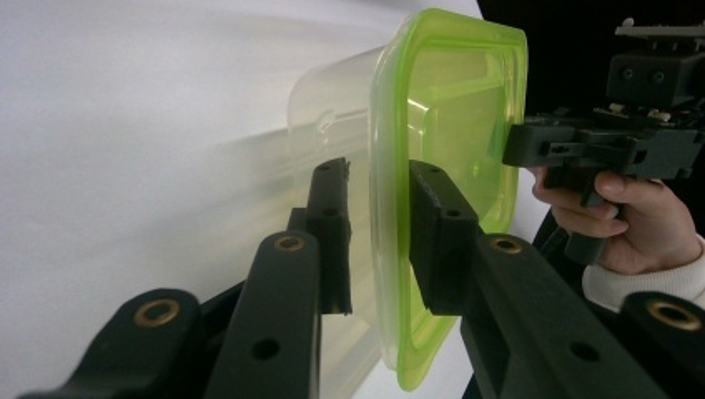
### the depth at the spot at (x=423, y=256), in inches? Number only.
4

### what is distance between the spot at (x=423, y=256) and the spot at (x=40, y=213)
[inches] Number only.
4

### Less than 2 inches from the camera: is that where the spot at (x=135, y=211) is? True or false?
false

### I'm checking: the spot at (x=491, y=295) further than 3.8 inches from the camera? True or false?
false

